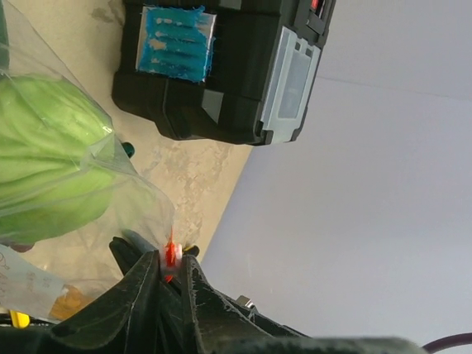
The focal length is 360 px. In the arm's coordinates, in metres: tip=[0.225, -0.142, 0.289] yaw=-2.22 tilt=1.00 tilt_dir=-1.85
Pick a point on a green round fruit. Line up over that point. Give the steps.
Green round fruit: at (30, 182)
Where the gripper would land: (55, 205)
Offset right in the picture ≈ -0.004 m
Offset up in the picture ≈ 0.012 m
Picture right, in the arm's axes = (cos(yaw), sin(yaw)) = (cos(-2.22), sin(-2.22)) = (-0.605, -0.797)
Picture up, in the arm's axes = (-sin(yaw), cos(yaw)) = (0.797, -0.605)
Move = offset right × picture right + offset up × picture up = -0.004 × (-0.605, -0.797) + 0.012 × (0.797, -0.605) = (0.012, -0.004) m
Target = tip + move = (0.225, -0.142) + (0.012, -0.004) = (0.237, -0.146) m
Length of the move = √(0.012² + (-0.004)²) = 0.013 m
Lined up already (within 0.02 m)? 0.013 < 0.02, so yes
